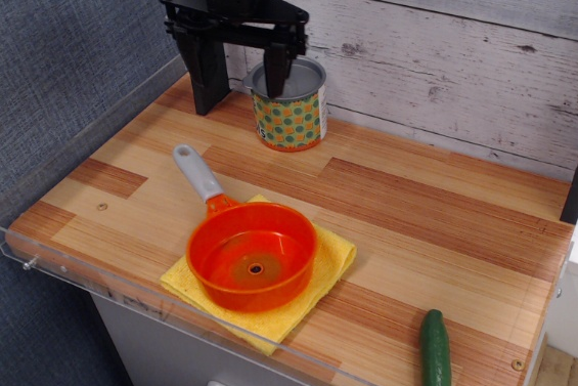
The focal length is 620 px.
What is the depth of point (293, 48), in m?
0.42
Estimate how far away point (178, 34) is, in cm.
42.6
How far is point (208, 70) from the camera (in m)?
0.47
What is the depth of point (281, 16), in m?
0.41
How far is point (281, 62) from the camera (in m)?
0.42
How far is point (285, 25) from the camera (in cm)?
40.8
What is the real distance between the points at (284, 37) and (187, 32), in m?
0.07
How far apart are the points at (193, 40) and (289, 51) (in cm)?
6.6
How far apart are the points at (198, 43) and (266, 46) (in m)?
0.05
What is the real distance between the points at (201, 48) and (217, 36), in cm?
2.2
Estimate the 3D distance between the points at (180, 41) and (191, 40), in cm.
0.9
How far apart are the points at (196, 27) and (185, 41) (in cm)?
1.3
